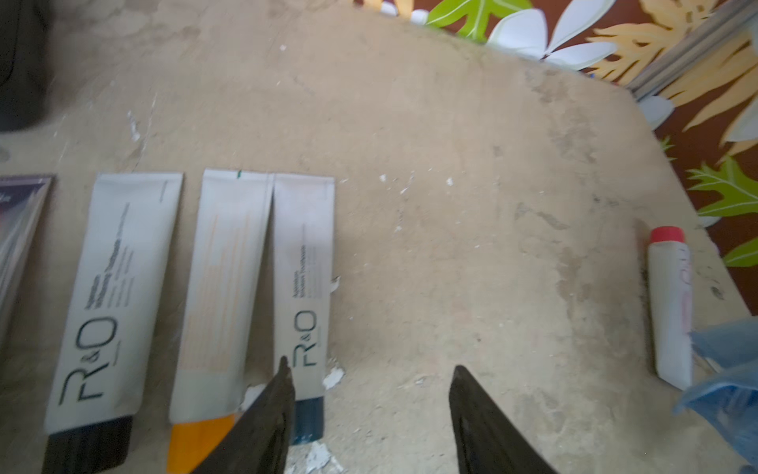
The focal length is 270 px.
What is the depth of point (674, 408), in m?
0.238
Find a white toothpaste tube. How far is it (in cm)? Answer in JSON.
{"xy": [304, 194], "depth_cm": 21.3}
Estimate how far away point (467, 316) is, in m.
0.221
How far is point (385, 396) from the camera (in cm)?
18.2
